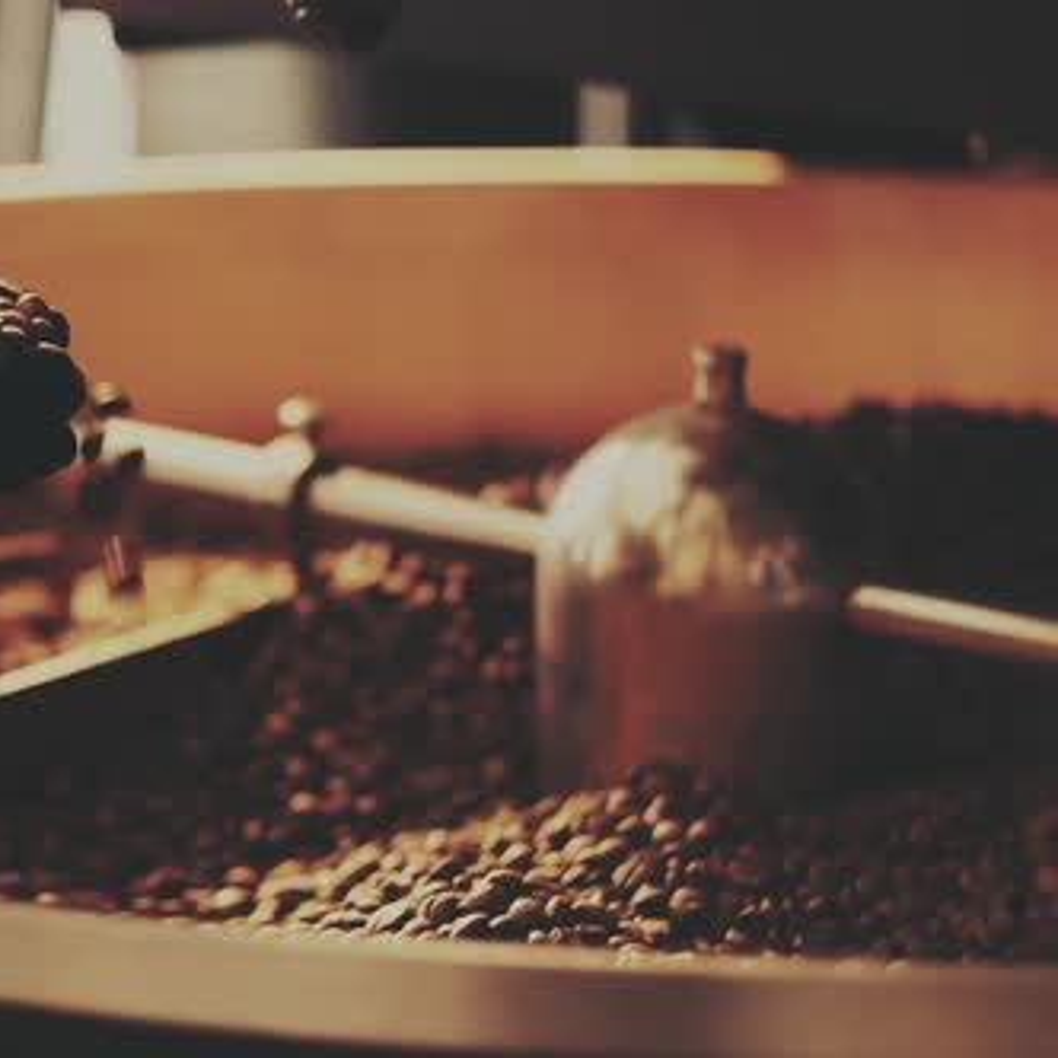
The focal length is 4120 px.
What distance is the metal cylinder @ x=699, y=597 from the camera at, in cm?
It's 148.1 cm away.
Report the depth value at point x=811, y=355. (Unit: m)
It's roughly 1.815 m from the lens.
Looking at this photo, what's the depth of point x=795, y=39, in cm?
The depth is 109.5 cm.
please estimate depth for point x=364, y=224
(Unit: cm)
Maybe 180.6 cm.
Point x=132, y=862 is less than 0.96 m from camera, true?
Nope
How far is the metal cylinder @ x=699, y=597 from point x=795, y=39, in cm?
About 41.6 cm apart.
